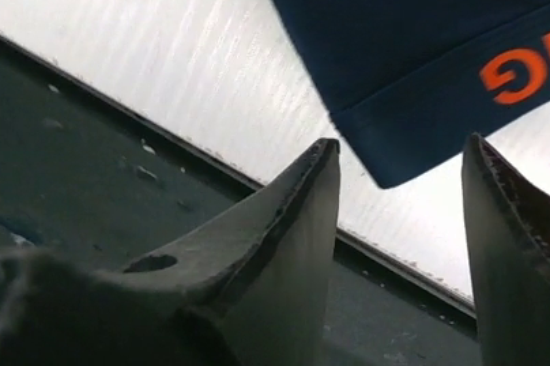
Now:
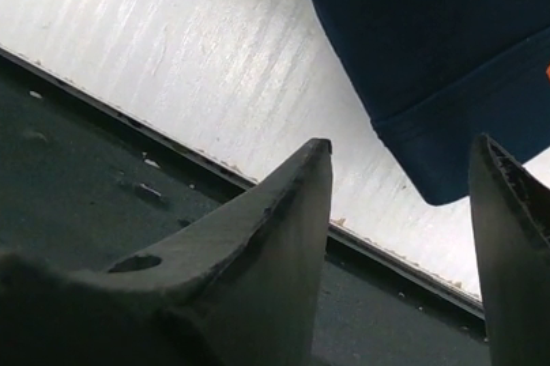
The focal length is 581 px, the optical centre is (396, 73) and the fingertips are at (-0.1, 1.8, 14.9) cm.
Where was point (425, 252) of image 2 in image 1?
[382, 233]
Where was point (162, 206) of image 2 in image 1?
[158, 187]
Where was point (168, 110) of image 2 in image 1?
[161, 103]
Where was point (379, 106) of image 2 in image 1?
[334, 101]
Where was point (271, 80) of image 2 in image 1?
[247, 79]
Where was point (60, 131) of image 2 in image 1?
[74, 120]
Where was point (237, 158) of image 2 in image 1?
[219, 146]
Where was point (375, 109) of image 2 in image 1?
[332, 103]
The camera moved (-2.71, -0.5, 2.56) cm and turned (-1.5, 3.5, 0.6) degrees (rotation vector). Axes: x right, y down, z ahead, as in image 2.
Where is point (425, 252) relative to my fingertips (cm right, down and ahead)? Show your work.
In image 1: (382, 233)
Lens distortion: small
With the camera's turn undone = (382, 233) rotated by (1.5, -3.5, -0.6) degrees = (348, 218)
Parallax in x = 348 - 425 = -77 px
Pixels from centre = 348 - 396 = -48 px
Depth = (focal length * move right - pixels from centre * move ahead) / parallax = (581 * (-2.71) - (-48) * 2.56) / (-77) = (-1574.51 - (-122.88)) / (-77) = -1451.63 / (-77) = 18.9 cm
Right of the camera = (x - centre x) * depth / focal length = (425 - 396) * 18.9 / 581 = 0.9 cm
Down from the camera = (y - centre y) * depth / focal length = (252 - 73) * 18.9 / 581 = 5.8 cm
Offset = (right, down, depth) - fingertips = (0.9, 5.8, 18.9) - (-0.1, 1.8, 14.9) = (1.0, 4.0, 4.0) cm
Between the fingers? no
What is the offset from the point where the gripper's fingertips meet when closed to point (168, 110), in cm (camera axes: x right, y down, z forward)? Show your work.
In image 1: (161, 103)
Lens distortion: small
With the camera's turn undone = (161, 103) rotated by (1.5, -3.5, -0.6) degrees = (119, 91)
Parallax in x = 119 - 168 = -49 px
Pixels from centre = 119 - 396 = -277 px
Depth = (focal length * move right - pixels from centre * move ahead) / parallax = (581 * (-2.71) - (-277) * 2.56) / (-49) = (-1574.51 - (-709.12)) / (-49) = -865.39 / (-49) = 17.7 cm
Right of the camera = (x - centre x) * depth / focal length = (168 - 396) * 17.7 / 581 = -6.9 cm
Down from the camera = (y - centre y) * depth / focal length = (110 - 73) * 17.7 / 581 = 1.1 cm
Offset = (right, down, depth) - fingertips = (-6.9, 1.1, 17.7) - (-0.1, 1.8, 14.9) = (-6.8, -0.7, 2.8) cm
Between the fingers? no
